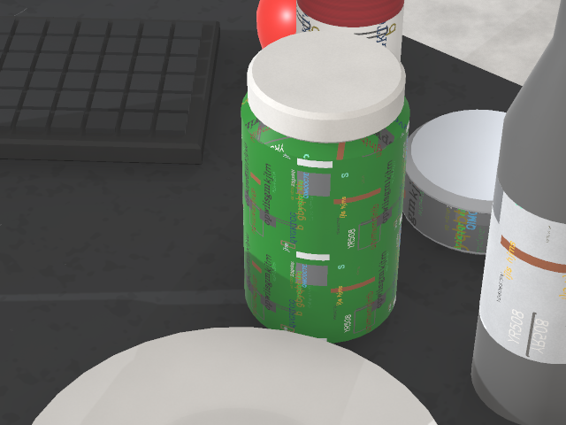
What distance separates point (x=492, y=317) from the camera? In metres, please. Number only.
=> 0.569
What distance separates the jar at (x=323, y=183) from the camera? In metres, please. Number only.
=> 0.560
Is the distance from the camera to point (x=5, y=1) smaller than the distance from the camera to point (x=374, y=407)?
=> No
Which is the more distant of point (x=500, y=402) and point (x=490, y=135)?
=> point (x=490, y=135)
what depth is point (x=87, y=307) at
In metres, please. Number only.
=> 0.646
I'd like to know the distance between point (x=374, y=407) and the jar at (x=323, y=183). In metres, please. Number only.
=> 0.101
Camera-to-point (x=477, y=234) range? In metres, please. Number only.
=> 0.663
